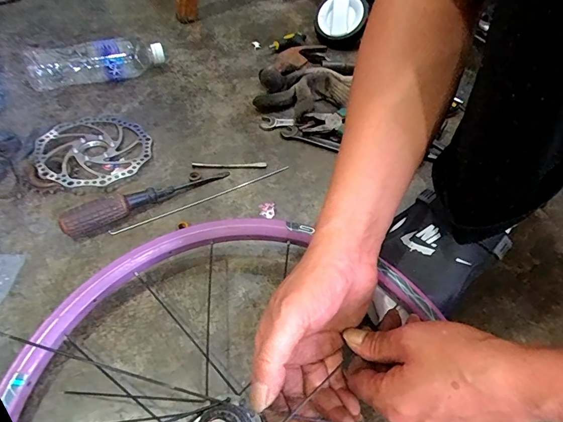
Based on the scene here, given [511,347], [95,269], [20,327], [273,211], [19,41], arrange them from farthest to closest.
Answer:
[19,41], [273,211], [95,269], [20,327], [511,347]

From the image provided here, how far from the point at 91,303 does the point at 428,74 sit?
369 millimetres

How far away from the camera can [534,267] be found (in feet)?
1.489

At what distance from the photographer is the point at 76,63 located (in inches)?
23.48

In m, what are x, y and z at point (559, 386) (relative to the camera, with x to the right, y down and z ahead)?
(0.152, 0.096, 0.201)

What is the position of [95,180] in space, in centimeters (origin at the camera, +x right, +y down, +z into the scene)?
(-23.9, -4.0, 47.4)

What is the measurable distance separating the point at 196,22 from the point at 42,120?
1.246 feet

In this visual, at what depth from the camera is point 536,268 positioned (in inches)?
17.85

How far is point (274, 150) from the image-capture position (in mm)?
557

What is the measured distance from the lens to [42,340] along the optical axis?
0.343 metres

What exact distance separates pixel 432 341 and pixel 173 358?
25.0cm

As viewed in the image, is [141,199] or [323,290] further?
[141,199]

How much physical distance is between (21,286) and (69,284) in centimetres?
4.8

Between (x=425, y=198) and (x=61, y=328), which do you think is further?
(x=425, y=198)

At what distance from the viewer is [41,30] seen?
0.705 metres

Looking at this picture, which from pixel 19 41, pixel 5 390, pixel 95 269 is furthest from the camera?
pixel 19 41

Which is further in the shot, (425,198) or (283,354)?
(425,198)

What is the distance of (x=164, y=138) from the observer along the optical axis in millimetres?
554

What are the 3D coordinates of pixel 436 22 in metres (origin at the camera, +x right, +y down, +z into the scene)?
(0.118, -0.144, 0.282)

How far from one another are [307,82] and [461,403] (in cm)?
51.3

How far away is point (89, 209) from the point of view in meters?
0.433

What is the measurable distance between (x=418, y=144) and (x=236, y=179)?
0.281 metres

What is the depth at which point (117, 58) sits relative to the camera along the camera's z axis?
59.6 cm
